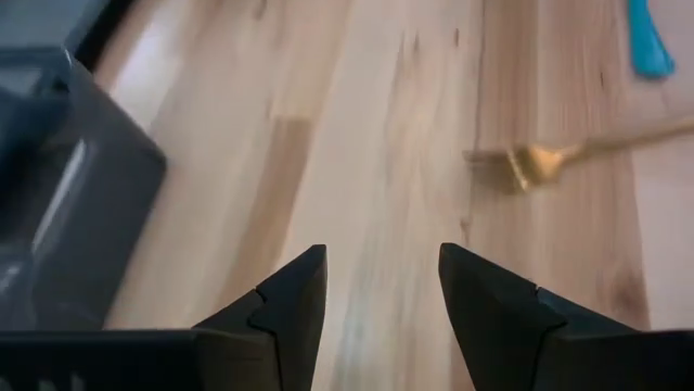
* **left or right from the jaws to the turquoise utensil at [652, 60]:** Right.
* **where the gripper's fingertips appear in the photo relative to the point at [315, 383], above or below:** Above.
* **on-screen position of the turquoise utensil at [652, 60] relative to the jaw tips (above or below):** Above.
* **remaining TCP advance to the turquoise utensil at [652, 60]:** 0.11 metres.
